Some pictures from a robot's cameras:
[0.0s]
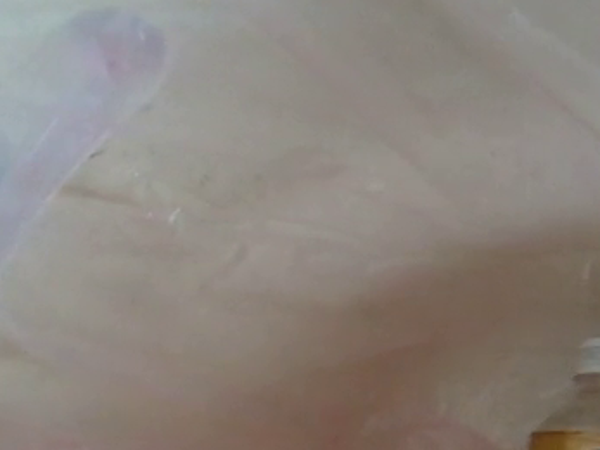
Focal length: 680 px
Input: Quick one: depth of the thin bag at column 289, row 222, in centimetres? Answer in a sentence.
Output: It's roughly 21.4cm from the lens.
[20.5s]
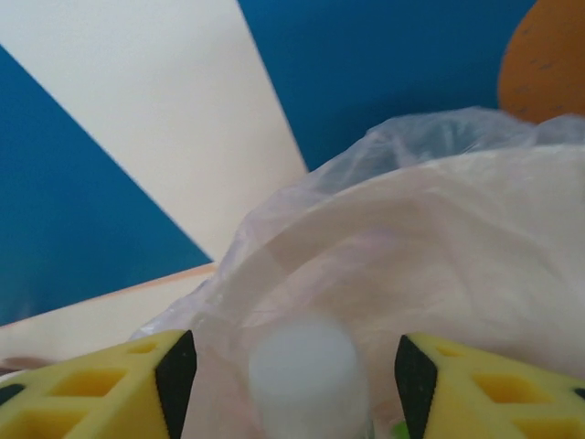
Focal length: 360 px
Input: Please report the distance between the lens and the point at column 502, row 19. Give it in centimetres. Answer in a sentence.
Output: It's about 21.1cm away.
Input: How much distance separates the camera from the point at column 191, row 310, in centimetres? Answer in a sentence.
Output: I'd say 13.1cm.
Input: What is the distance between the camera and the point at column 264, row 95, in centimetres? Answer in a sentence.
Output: It's roughly 22.8cm from the lens.
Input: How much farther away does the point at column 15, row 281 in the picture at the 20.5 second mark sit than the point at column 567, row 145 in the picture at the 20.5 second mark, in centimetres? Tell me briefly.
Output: Close to 22.3cm.
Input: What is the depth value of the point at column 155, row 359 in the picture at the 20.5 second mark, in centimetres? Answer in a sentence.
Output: Its depth is about 7.3cm.
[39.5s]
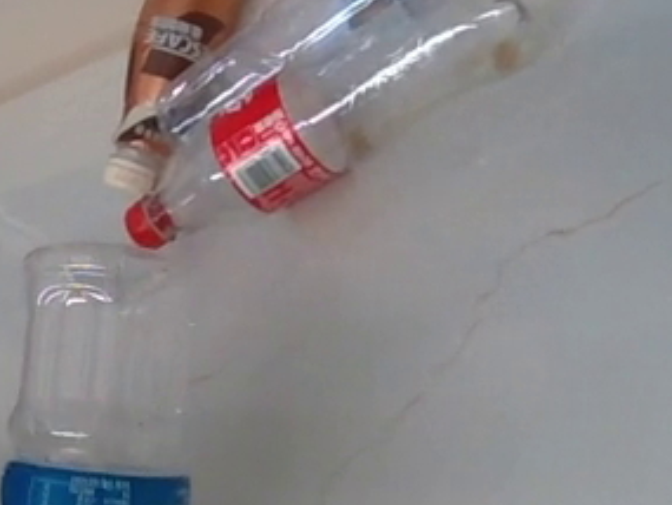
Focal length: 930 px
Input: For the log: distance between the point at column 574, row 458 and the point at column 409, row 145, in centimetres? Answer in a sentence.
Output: The distance is about 19.1cm.
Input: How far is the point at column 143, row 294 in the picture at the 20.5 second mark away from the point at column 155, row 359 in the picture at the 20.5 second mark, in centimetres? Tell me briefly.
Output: Estimated: 35.4cm.
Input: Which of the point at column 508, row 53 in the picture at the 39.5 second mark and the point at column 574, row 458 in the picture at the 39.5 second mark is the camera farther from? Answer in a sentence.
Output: The point at column 508, row 53 in the picture at the 39.5 second mark is further.
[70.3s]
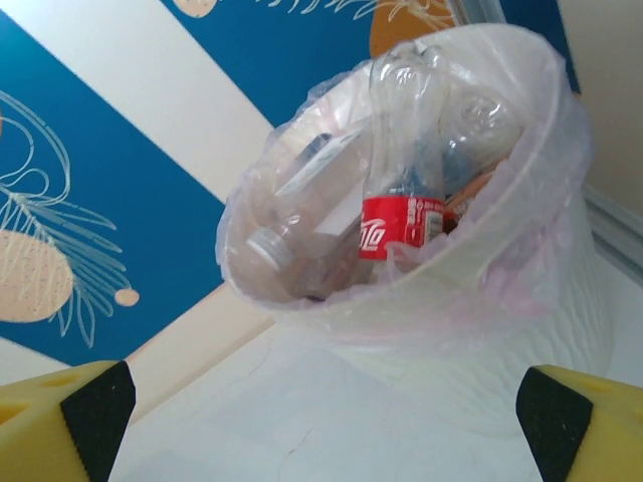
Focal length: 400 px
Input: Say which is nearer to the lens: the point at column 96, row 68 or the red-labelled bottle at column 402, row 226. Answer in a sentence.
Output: It looks like the red-labelled bottle at column 402, row 226 is nearer.
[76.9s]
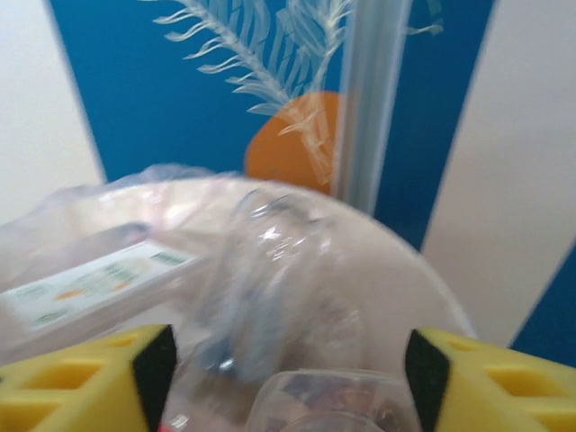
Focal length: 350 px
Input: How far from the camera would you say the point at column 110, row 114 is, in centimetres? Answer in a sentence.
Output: I'd estimate 32.3cm.
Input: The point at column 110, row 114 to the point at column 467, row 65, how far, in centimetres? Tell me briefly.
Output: 29.9cm
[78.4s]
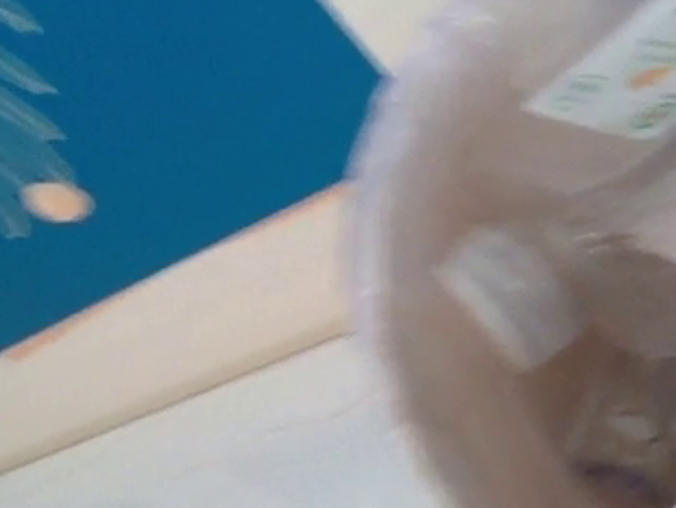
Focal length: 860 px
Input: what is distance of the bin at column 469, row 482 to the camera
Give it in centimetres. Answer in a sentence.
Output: I'd say 18.1cm.
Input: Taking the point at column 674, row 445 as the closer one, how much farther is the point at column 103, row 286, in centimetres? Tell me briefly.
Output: 41.4cm farther.
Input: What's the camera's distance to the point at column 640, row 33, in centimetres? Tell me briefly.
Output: Looks like 24.9cm.
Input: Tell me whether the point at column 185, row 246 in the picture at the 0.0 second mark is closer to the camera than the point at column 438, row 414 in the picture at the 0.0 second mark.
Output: yes
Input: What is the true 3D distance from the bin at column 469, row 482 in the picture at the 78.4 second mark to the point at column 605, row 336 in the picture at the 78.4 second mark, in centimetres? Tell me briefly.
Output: About 7.5cm apart.
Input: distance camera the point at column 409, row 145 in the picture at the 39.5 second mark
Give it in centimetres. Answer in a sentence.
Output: The point at column 409, row 145 in the picture at the 39.5 second mark sits about 49.5cm away.
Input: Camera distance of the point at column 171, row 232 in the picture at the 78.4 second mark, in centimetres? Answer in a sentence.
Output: It's about 58.4cm away.
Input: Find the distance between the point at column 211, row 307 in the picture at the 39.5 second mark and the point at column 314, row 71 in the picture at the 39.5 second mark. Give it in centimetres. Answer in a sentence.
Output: They're about 14.1cm apart.
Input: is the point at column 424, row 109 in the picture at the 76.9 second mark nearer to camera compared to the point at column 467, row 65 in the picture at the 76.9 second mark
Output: no
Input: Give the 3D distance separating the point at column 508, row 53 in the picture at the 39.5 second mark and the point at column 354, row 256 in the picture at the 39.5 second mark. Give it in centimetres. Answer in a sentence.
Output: The distance is about 12.1cm.
